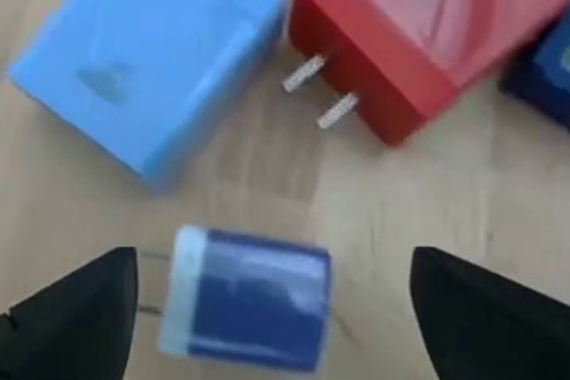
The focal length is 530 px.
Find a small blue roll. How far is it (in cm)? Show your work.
Position in the image: (247, 296)
Endpoints: (167, 288), (328, 310)
Apparent size = √((328 − 167)² + (310 − 288)²) = 162 px
Physical size ≈ 3.3 cm
Distance = focal length × physical size ÷ apparent size = 530 × 3.3 ÷ 162 = 10.8 cm
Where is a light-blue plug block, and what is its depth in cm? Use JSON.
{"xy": [145, 45], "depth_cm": 12.1}
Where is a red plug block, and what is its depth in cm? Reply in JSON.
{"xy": [440, 0], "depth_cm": 12.1}
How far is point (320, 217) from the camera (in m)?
0.145
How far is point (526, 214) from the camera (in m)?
0.143
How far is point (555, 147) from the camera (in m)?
0.146
